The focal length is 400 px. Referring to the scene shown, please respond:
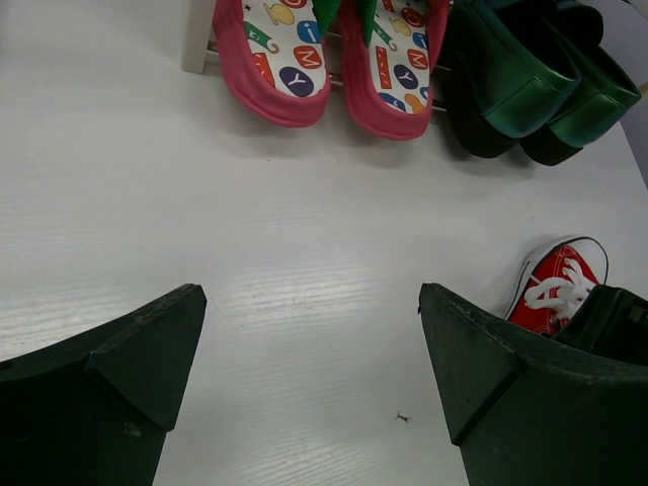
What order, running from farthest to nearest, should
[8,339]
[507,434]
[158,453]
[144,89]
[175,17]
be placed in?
[175,17] > [144,89] > [8,339] > [158,453] > [507,434]

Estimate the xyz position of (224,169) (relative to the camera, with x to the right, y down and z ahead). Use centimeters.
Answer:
(-8.3, -6.4, 32.2)

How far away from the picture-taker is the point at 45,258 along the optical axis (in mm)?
252

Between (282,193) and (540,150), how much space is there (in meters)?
0.299

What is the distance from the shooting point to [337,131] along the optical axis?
38.3 cm

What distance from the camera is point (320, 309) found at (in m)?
0.322

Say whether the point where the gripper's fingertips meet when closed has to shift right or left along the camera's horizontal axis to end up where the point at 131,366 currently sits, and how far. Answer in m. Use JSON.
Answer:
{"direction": "left", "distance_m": 0.042}

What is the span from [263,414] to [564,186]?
0.471 m

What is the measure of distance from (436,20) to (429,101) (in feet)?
0.245

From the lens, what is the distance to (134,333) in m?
0.098

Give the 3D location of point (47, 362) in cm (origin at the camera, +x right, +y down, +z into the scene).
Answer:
(-5.5, 2.2, 7.7)

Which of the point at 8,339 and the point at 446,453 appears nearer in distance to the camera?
the point at 8,339

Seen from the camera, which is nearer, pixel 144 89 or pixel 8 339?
pixel 8 339

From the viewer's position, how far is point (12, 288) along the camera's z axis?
0.241 meters

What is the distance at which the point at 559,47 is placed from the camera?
1.229 feet

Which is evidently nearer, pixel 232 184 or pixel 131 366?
pixel 131 366

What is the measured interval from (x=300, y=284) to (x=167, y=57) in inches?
8.66

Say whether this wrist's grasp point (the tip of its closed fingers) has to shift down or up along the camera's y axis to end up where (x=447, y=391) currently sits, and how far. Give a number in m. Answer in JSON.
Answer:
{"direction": "down", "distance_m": 0.028}

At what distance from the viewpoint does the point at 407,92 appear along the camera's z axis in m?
0.338

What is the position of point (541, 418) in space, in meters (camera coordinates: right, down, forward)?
(0.037, 0.030, 0.068)

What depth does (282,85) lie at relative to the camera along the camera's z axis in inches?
11.17

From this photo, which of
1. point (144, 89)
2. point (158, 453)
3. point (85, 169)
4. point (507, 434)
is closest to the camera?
point (507, 434)

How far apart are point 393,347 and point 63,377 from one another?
29.4cm

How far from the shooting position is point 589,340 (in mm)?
240

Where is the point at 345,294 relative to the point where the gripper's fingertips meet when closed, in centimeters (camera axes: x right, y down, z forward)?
(2.2, 2.2, 18.6)

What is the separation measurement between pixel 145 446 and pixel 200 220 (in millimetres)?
217

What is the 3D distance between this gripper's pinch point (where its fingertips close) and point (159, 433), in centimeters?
6.7
